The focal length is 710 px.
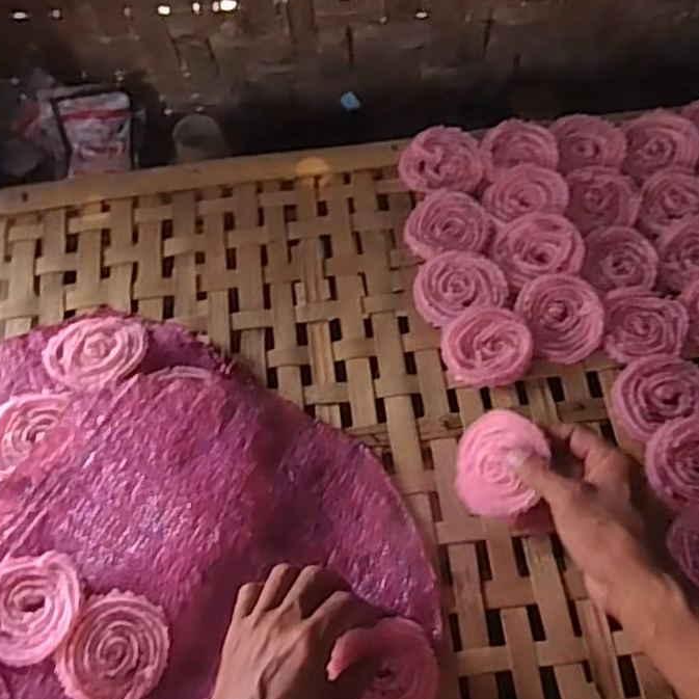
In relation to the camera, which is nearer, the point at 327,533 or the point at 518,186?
the point at 327,533

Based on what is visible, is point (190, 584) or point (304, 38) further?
point (304, 38)

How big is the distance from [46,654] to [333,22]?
2.125 feet

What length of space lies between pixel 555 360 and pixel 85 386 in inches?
14.88

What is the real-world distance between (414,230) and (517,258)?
0.09 metres

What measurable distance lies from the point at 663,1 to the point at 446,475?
585mm

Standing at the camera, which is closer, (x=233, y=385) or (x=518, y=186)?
(x=233, y=385)

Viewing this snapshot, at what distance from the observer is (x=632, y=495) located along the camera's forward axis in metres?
0.43

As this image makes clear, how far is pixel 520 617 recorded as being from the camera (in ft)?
1.60

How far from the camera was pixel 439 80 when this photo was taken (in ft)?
2.73

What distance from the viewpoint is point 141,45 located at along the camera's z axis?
0.77 meters

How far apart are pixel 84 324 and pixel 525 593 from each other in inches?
16.34

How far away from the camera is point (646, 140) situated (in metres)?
0.66

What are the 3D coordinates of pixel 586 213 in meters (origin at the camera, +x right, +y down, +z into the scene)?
(0.208, -0.118, 0.626)

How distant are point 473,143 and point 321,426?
12.15 inches

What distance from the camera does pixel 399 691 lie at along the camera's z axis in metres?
0.46

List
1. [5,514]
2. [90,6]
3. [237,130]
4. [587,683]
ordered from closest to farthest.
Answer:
[587,683], [5,514], [90,6], [237,130]

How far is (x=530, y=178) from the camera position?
2.126 feet

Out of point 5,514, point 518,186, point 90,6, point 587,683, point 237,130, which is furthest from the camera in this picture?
point 237,130

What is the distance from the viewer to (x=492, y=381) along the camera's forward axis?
570 mm

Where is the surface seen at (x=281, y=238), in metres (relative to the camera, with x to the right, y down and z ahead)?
(-0.060, -0.098, 0.649)

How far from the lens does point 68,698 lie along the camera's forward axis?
0.46 m

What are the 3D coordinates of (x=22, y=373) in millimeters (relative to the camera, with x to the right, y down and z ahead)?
(-265, 21, 580)
